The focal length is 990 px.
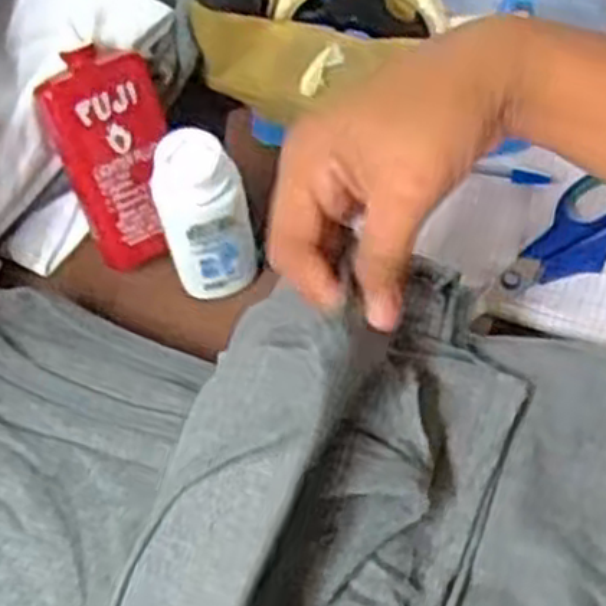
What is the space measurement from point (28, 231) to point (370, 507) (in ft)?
0.93

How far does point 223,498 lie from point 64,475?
0.11 metres

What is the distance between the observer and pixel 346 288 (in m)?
0.38

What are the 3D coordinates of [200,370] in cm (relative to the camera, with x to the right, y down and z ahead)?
(-5.2, 3.6, 51.0)

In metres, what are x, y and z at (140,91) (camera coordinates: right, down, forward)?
(-0.084, -0.107, 0.542)

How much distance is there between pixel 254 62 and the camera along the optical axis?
1.866 ft

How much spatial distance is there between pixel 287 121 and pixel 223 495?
0.913ft

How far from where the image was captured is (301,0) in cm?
54.4

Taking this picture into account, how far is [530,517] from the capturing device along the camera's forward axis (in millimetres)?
419

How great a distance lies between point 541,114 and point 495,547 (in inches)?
7.00

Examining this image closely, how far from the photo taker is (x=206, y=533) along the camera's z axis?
377mm

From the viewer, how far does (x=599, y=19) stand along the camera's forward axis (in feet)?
2.65

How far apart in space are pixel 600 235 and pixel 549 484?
0.17 meters

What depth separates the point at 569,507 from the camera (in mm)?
424

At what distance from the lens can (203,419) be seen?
1.388 ft

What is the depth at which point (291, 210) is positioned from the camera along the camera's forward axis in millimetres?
384

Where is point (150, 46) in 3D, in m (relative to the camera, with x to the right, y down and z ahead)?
(-0.081, -0.133, 0.562)

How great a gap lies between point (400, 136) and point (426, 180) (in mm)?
23
